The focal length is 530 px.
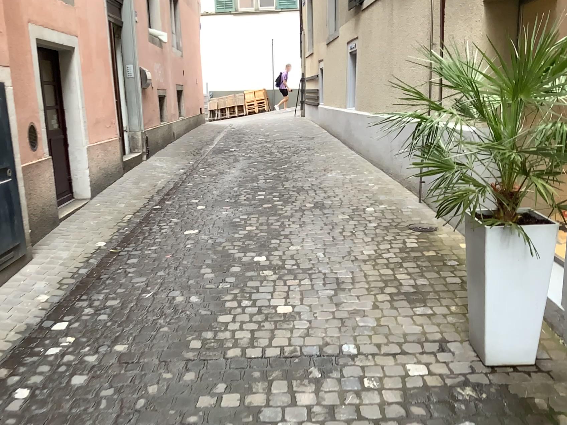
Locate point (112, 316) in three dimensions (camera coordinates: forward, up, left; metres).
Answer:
(3.24, -0.63, 1.05)

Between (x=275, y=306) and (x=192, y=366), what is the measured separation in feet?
2.52

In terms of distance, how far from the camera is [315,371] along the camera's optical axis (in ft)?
8.52

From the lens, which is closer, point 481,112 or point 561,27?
point 481,112

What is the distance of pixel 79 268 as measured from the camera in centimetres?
402

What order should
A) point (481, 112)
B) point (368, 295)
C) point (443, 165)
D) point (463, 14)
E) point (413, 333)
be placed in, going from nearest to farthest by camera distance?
point (481, 112) < point (443, 165) < point (413, 333) < point (368, 295) < point (463, 14)

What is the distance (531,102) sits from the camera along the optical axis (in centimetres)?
226

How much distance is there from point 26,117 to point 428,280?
3.22 metres

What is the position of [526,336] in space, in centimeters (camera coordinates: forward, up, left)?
(257, -59, -115)

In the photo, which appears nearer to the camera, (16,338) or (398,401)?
(398,401)

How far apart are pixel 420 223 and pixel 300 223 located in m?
1.10

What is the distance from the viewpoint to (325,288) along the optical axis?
352 centimetres

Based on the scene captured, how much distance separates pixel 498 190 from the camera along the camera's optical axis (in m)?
2.21

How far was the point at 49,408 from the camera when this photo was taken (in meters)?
2.37

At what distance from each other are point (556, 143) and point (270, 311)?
5.92ft

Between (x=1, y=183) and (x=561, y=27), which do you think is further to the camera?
(x=1, y=183)

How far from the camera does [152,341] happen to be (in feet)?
9.60

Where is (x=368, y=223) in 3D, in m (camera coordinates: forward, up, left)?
(4.92, -0.10, -0.78)

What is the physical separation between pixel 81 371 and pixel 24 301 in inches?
39.7

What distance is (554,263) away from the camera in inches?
111

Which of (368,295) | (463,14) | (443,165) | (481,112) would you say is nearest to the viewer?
(481,112)

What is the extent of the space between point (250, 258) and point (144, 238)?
4.00 feet

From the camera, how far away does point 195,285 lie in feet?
12.0
